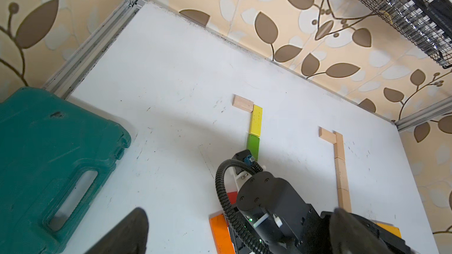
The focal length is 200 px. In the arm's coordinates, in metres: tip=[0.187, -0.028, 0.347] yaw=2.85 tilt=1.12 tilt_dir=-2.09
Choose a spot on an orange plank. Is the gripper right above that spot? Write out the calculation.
Orange plank: pixel (226, 250)
Spot straight below the gripper: (156, 243)
Error right in the image ≈ 0.127 m
Error up in the image ≈ -0.010 m
Image right, in the arm's axes = (cos(yaw), sin(yaw)) = (cos(2.85), sin(2.85)) = (-0.958, 0.287)
Image up, in the arm's axes = (-sin(yaw), cos(yaw)) = (-0.287, -0.958)
Move = error right × image right + error up × image up = 0.127 × (-0.958, 0.287) + (-0.010) × (-0.287, -0.958) = (-0.119, 0.046) m
Target = tip + move = (0.187, -0.028) + (-0.119, 0.046) = (0.068, 0.018) m
Length of the move = √((-0.119)² + 0.046²) = 0.128 m
Lined up (within 0.02 m)? 0.128 ≥ 0.02, so no
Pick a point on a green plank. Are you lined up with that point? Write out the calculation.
Green plank: pixel (253, 140)
Spot straight below the gripper: (156, 243)
Error right in the image ≈ 0.191 m
Error up in the image ≈ 0.216 m
Image right, in the arm's axes = (cos(yaw), sin(yaw)) = (cos(2.85), sin(2.85)) = (-0.958, 0.287)
Image up, in the arm's axes = (-sin(yaw), cos(yaw)) = (-0.287, -0.958)
Move = error right × image right + error up × image up = 0.191 × (-0.958, 0.287) + 0.216 × (-0.287, -0.958) = (-0.245, -0.152) m
Target = tip + move = (0.187, -0.028) + (-0.245, -0.152) = (-0.058, -0.180) m
Length of the move = √((-0.245)² + (-0.152)²) = 0.288 m
Lined up (within 0.02 m)? 0.288 ≥ 0.02, so no
